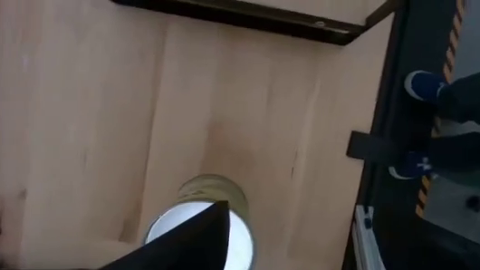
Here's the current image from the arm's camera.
| range to the can | 17.5 centimetres |
| TCP lateral offset to the can | left 5.9 centimetres |
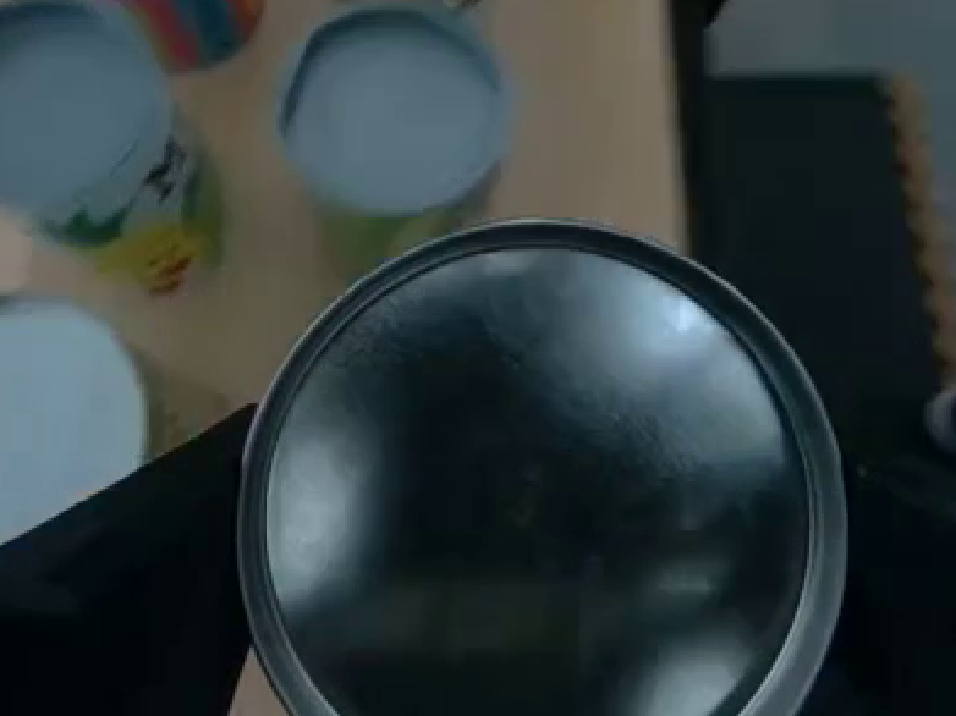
| range to the grey-topped can at (394,108) | 21.6 centimetres |
| TCP lateral offset to the grey-topped can at (394,108) | left 3.0 centimetres |
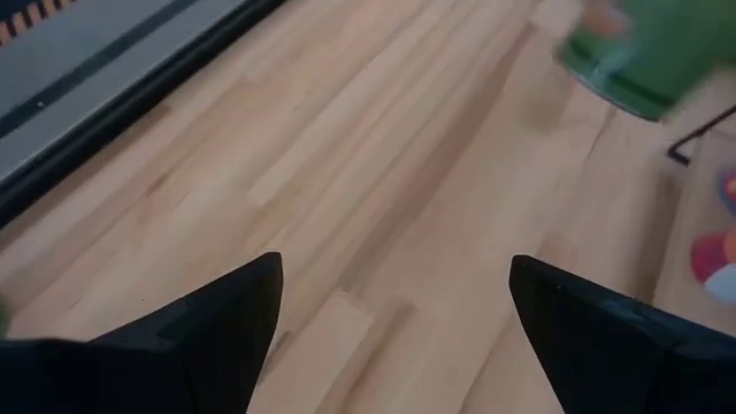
| range to the green can at (645,46) | 17.2 centimetres |
| TCP lateral offset to the green can at (645,46) | right 11.8 centimetres |
